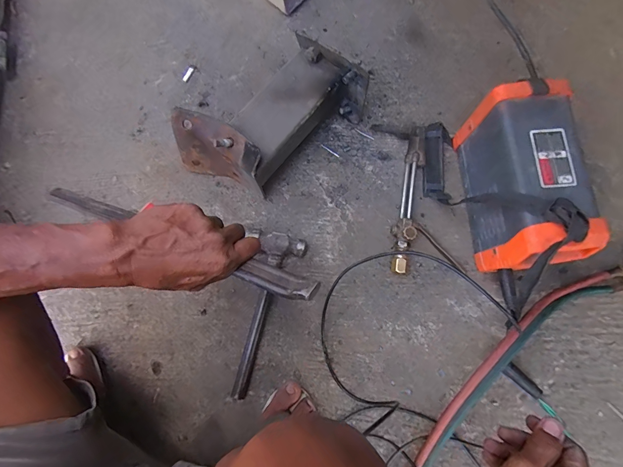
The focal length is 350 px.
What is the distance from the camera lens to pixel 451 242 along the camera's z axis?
598 millimetres

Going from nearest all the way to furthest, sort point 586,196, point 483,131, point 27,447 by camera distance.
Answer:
point 27,447
point 586,196
point 483,131

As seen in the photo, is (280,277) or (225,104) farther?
(225,104)

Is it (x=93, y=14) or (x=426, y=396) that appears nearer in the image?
(x=426, y=396)

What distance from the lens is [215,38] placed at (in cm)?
71.4

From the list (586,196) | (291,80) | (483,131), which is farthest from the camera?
(291,80)

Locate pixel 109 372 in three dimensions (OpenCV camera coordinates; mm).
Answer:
(-335, 231, 575)

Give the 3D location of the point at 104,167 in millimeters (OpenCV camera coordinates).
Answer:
(-412, -131, 689)

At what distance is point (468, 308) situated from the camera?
575mm

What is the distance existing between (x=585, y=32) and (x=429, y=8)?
0.30m

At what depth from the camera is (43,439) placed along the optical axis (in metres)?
0.34

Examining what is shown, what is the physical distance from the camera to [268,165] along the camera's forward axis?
1.822ft

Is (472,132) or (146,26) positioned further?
(146,26)

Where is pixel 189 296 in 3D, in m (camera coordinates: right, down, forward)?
(-0.211, 0.109, 0.598)

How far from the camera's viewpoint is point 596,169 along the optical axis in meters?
0.61

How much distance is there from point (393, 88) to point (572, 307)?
1.625 ft

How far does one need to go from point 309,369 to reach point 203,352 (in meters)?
0.18

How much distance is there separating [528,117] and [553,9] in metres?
0.42

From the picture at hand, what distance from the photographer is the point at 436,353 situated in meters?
0.56

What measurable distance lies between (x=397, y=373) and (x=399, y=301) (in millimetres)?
115

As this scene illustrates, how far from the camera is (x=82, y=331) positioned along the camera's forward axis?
600 mm

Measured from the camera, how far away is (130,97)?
0.72m

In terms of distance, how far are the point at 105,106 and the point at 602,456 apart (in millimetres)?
1082
